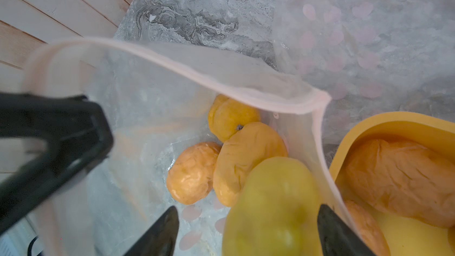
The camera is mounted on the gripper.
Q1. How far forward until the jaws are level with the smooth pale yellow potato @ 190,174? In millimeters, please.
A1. Looks like 91 mm.

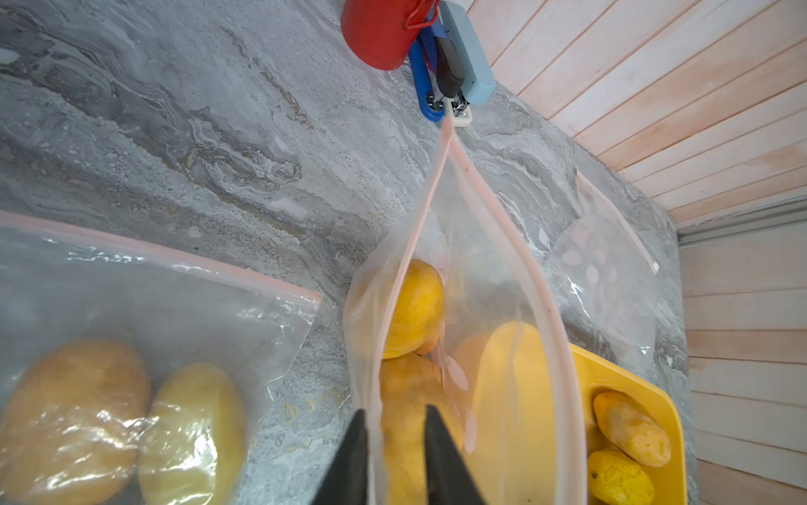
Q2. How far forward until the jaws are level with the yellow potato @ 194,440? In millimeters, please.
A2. Looks like 43 mm.

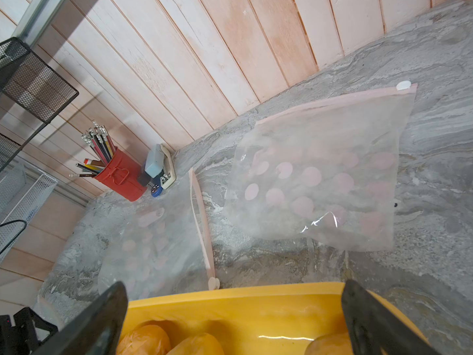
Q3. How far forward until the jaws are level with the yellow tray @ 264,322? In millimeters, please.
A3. Looks like 80 mm.

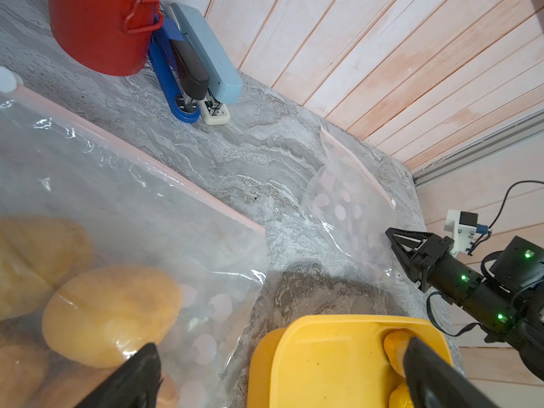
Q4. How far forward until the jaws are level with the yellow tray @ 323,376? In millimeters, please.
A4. Looks like 129 mm.

